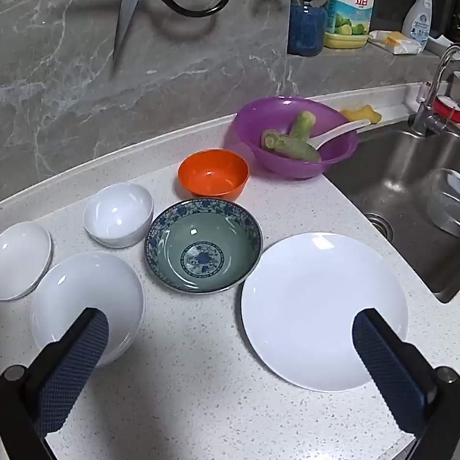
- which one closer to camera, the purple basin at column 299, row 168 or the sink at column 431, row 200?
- the purple basin
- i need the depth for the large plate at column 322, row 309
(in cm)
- 37.1 cm
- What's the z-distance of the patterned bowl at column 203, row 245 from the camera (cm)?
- 42.8 cm
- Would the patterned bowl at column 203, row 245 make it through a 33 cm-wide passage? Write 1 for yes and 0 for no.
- 1
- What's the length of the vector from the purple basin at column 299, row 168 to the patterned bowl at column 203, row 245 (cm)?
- 19.9 cm
